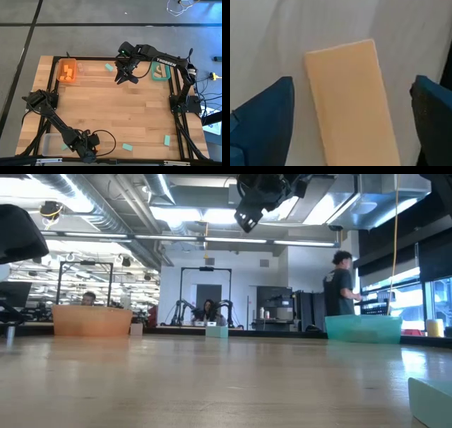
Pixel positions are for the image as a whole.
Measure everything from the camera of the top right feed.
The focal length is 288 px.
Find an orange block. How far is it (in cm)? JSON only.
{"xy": [352, 112], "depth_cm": 12.7}
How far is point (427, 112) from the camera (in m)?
0.09
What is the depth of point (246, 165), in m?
0.06
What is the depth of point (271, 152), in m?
0.08
